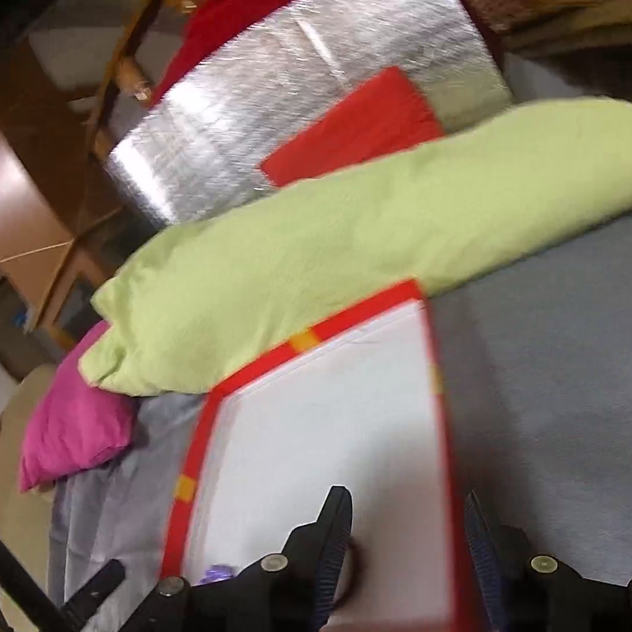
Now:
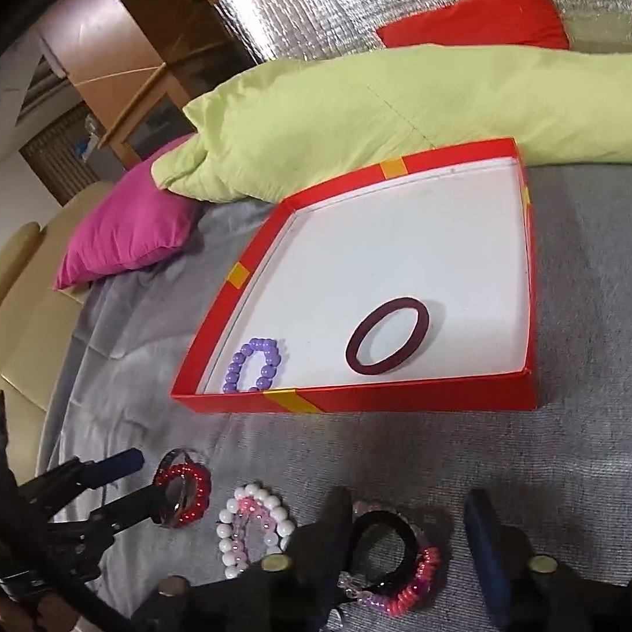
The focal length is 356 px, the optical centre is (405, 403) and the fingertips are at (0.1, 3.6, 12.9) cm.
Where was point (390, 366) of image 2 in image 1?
[347, 597]
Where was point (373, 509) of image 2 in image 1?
out of view
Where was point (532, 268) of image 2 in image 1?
[451, 463]
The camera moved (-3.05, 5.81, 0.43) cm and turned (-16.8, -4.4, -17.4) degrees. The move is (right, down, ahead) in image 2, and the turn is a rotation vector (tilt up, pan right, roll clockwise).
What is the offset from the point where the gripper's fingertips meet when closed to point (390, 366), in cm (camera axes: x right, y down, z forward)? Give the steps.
In image 1: (347, 597)
Lens distortion: too large to triangulate
Estimated depth ~ 19.1 cm
Right of the camera = (x - centre x) * depth / focal length = (390 - 405) * 19.1 / 356 = -0.8 cm
Down from the camera = (y - centre y) * depth / focal length = (366 - 403) * 19.1 / 356 = -2.0 cm
From the fingertips = (right, down, depth) - fingertips = (-0.8, -2.0, 19.1) - (0.1, 3.6, 12.9) = (-0.9, -5.6, 6.2) cm
Would closing now pinch that exact spot? no
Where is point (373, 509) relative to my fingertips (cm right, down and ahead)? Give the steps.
In image 1: out of view, so can't triangulate
Estimated depth ~ 16.2 cm
Right of the camera ~ -1.5 cm
Down from the camera ~ 5.0 cm
From the fingertips = (right, down, depth) - fingertips = (-1.5, 5.0, 16.2) - (0.1, 3.6, 12.9) = (-1.6, 1.4, 3.3) cm
Would closing now pinch that exact spot? no
